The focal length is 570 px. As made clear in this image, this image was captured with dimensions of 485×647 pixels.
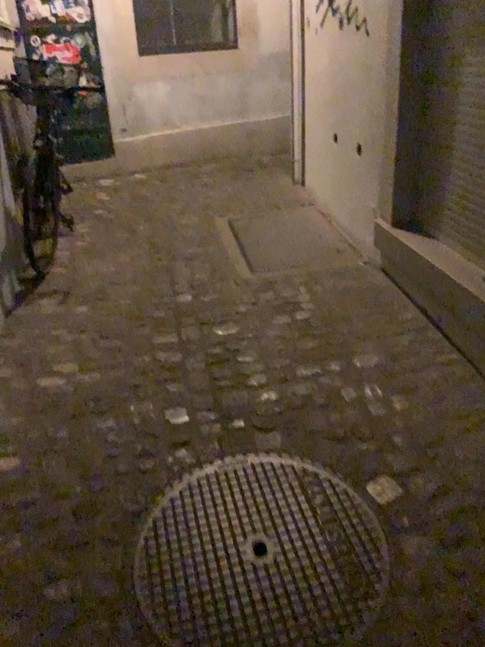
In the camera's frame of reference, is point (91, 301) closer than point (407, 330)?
No

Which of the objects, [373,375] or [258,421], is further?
[373,375]

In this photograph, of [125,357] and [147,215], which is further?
[147,215]

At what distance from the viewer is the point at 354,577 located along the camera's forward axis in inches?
57.4

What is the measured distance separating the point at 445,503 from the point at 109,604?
0.95 m

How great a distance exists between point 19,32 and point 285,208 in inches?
91.3

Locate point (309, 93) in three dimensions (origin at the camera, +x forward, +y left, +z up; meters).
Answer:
(3.92, -0.46, 1.59)

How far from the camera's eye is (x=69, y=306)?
9.12 feet

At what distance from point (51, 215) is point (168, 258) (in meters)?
0.68

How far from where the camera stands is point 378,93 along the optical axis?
8.90 feet

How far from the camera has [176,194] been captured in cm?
441

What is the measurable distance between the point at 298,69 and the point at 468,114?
232 cm

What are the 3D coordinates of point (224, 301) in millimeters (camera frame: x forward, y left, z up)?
(2801, 91, 110)

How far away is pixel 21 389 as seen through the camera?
2.19 metres

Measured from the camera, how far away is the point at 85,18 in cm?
445

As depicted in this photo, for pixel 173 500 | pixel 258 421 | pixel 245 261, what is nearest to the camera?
pixel 173 500

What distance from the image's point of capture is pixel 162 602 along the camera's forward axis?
1427 millimetres

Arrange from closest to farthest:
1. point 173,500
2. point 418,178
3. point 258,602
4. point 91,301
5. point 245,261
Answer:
point 258,602 < point 173,500 < point 418,178 < point 91,301 < point 245,261

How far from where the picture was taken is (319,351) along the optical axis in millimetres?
2352

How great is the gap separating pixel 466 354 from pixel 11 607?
1721 mm

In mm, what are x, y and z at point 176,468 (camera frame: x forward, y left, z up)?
(1831, 213, -466)

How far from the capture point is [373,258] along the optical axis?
307 cm

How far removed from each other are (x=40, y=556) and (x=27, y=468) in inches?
14.0
